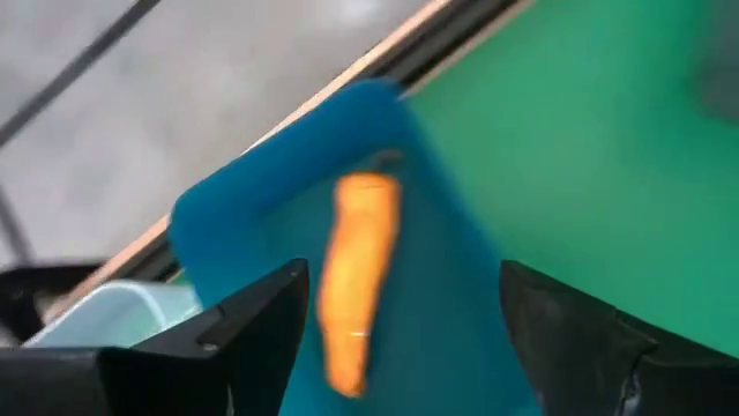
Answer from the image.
in-plane offset from the gripper axis to the orange carrot near <359, 277>:
left: 0.018 metres, then down: 0.049 metres
measured depth of the orange carrot near <359, 277>:
0.206 metres
